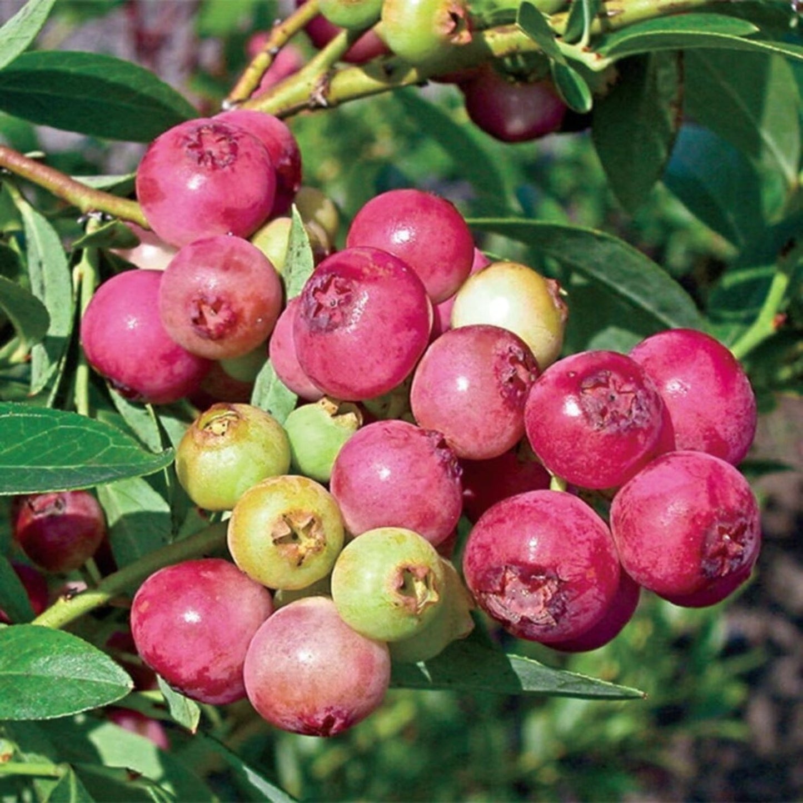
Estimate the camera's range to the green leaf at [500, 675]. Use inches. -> around 6.9 inches
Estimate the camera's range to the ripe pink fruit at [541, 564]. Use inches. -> around 6.2 inches
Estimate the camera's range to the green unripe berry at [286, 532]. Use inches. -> around 6.2 inches
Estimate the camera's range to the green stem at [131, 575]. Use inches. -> around 6.7 inches
